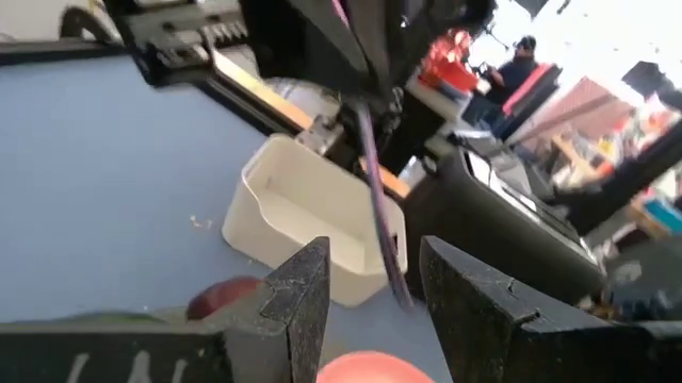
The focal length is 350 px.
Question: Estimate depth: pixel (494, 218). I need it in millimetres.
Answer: ~394 millimetres

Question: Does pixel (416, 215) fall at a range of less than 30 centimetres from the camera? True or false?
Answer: false

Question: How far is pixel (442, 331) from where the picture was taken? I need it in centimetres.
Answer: ~8.6 centimetres

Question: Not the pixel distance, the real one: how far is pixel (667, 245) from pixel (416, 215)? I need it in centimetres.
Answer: ~138.3 centimetres

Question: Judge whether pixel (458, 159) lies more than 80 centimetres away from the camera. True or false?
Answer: false

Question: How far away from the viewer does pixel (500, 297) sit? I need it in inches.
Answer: ~2.6 inches

